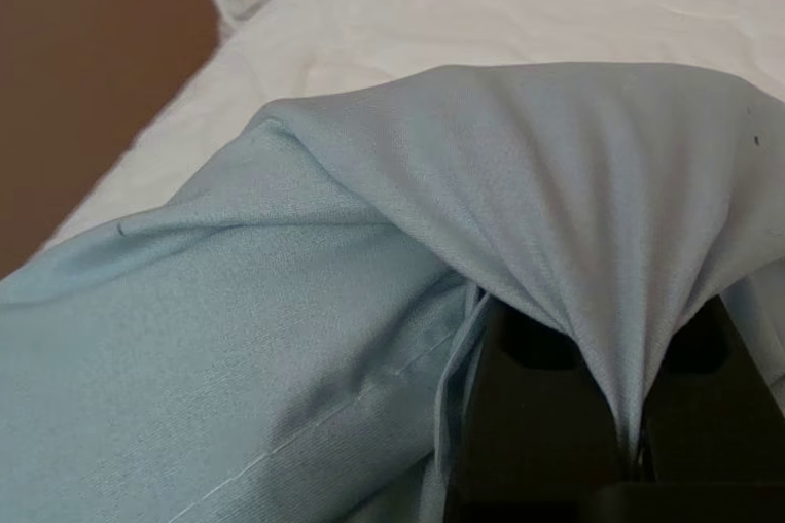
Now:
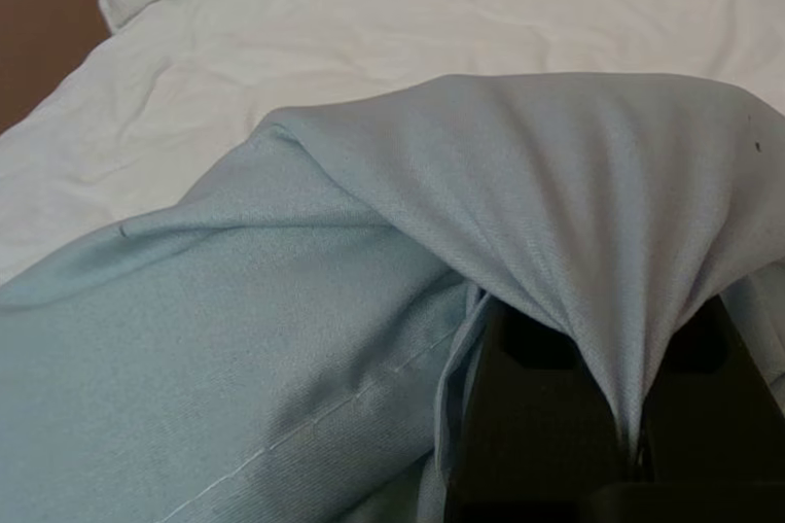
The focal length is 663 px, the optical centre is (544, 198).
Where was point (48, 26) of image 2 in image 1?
[131, 17]
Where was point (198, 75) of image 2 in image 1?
[351, 70]
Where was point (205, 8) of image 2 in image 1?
out of view
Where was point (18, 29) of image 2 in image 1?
[103, 20]
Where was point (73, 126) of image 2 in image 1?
[223, 124]
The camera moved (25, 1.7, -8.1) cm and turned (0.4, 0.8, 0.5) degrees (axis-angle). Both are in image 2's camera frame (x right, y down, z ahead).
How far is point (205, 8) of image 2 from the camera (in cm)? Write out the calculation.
In image 1: out of view, so can't triangulate
Estimated depth ≈ 116.8 cm
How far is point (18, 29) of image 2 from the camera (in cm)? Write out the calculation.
In image 1: (103, 20)
Lens distortion: too large to triangulate
Estimated depth ≈ 174.3 cm
